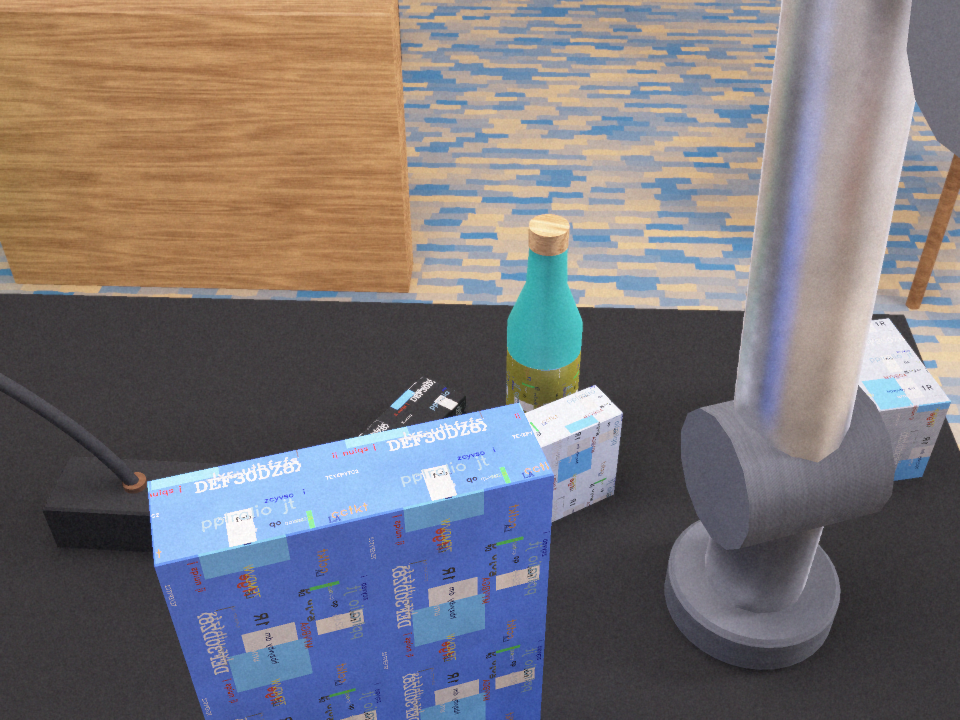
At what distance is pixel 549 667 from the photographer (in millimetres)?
765

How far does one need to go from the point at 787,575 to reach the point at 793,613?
43 millimetres

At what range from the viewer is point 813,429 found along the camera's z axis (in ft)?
2.120

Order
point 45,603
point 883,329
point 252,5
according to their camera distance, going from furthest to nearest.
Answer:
point 252,5
point 883,329
point 45,603

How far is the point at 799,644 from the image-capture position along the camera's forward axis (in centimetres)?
74.4

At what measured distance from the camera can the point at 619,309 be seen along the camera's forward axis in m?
1.079

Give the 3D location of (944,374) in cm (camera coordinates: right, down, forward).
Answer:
(86.6, 2.7, 197.5)

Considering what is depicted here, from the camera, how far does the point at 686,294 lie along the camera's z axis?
2165mm

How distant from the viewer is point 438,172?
2533mm

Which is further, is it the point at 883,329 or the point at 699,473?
the point at 883,329

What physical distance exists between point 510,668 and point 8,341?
686 mm

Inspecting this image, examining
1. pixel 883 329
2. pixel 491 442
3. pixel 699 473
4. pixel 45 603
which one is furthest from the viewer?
pixel 883 329

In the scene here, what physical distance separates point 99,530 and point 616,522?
0.411 meters

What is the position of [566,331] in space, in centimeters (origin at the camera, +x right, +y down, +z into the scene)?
(6.7, -2.2, 82.1)

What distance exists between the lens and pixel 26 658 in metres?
0.774

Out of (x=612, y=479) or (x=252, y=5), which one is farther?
(x=252, y=5)

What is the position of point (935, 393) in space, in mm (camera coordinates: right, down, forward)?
(365, 27, 851)

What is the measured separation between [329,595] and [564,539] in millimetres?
371

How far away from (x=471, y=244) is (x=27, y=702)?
166.2 centimetres

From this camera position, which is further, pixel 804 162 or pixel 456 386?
pixel 456 386

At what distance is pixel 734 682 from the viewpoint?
755 mm

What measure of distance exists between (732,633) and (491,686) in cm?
22.0

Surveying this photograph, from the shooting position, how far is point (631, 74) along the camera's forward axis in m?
2.915
